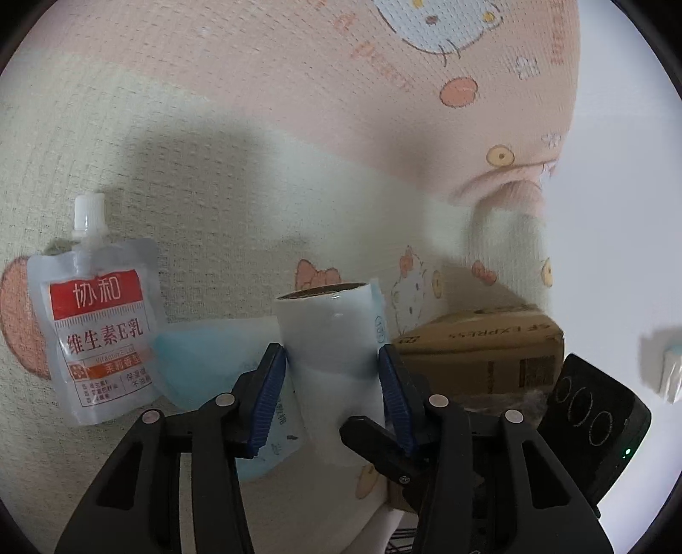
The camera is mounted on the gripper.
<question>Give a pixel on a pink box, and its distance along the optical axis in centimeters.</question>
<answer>not visible</answer>
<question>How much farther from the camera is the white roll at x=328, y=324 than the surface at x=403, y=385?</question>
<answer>2.1 cm</answer>
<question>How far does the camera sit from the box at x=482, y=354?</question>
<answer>21.9 cm</answer>
